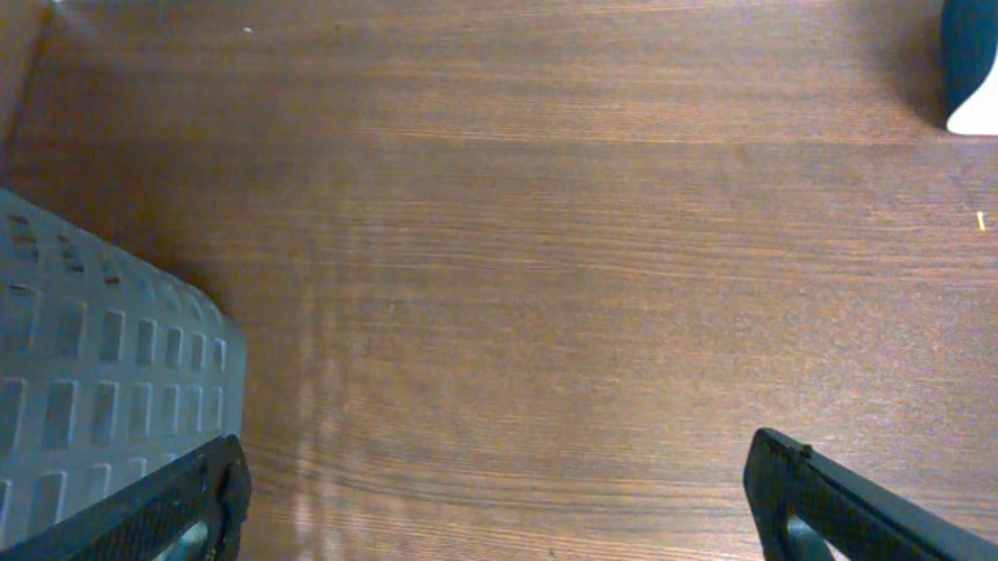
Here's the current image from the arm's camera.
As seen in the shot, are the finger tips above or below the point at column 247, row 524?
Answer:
The finger tips appear above the point at column 247, row 524 in the shot.
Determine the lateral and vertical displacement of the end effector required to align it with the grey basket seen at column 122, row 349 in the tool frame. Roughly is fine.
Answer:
The gripper should go 18 centimeters to the left and 6 centimeters down.
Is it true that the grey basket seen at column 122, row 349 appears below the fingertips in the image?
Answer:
No.
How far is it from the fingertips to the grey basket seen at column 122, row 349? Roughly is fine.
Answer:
24 centimeters away.
